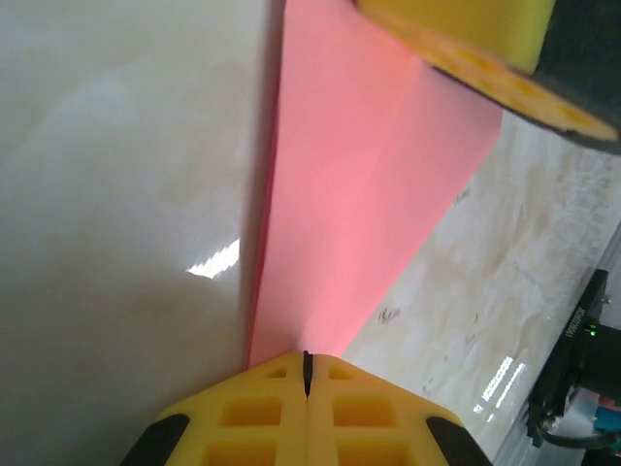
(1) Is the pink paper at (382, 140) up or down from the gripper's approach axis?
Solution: Up.
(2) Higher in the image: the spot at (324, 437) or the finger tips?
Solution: The finger tips.
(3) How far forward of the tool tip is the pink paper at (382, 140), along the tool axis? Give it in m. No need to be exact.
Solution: Approx. 0.03 m.
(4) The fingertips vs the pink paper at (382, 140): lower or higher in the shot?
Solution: Lower.
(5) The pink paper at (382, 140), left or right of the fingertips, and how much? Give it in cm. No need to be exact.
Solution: 2 cm right.
